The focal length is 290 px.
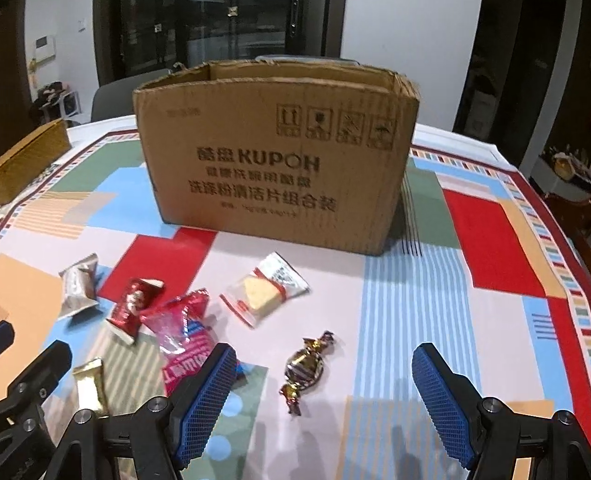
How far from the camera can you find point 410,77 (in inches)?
42.79

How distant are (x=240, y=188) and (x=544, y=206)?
480 mm

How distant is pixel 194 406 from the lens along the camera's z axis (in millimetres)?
69

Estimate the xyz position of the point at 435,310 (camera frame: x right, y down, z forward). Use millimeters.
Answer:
(115, 57, 211)

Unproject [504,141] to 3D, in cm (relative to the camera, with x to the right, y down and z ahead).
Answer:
(221.9, -115.2, 236.8)

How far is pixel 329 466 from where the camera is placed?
12.8 centimetres

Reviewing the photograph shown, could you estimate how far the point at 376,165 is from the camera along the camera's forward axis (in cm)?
19.3

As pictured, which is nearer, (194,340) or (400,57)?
(194,340)

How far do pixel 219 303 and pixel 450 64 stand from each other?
1.367m

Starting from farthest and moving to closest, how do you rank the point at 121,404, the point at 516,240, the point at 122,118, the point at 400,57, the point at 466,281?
the point at 400,57, the point at 122,118, the point at 516,240, the point at 466,281, the point at 121,404

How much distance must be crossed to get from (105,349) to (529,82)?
131.56 inches

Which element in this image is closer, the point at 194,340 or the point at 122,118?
the point at 194,340

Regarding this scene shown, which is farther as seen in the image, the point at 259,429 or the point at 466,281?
the point at 466,281

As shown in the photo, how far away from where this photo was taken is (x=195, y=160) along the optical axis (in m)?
0.227

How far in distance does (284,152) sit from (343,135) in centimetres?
4.5

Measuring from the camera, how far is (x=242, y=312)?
207 mm

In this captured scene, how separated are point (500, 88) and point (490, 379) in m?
3.616

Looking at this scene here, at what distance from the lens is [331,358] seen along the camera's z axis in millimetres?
184

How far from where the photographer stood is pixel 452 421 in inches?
2.55

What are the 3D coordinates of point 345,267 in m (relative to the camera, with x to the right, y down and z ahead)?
(0.043, 0.024, 0.247)

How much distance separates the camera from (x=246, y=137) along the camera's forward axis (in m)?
0.203

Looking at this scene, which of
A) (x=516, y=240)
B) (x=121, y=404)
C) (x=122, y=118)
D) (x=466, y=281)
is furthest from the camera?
(x=122, y=118)

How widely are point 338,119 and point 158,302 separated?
0.651 feet
